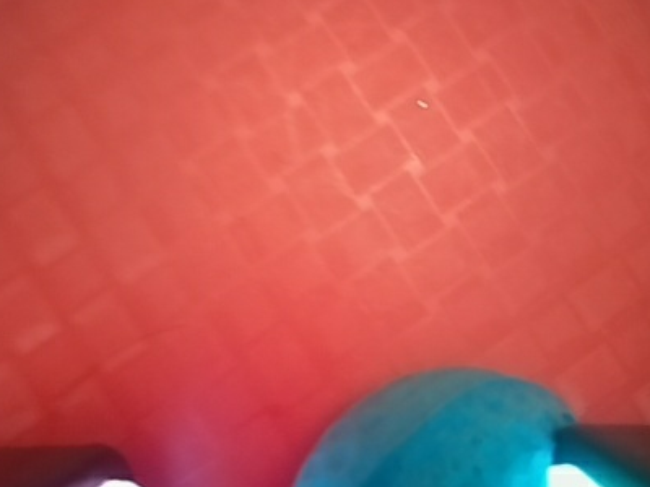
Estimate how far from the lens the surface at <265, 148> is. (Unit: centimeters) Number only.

9.6

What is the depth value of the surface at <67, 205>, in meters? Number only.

0.093

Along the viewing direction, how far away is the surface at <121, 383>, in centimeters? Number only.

9.0

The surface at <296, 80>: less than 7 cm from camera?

no

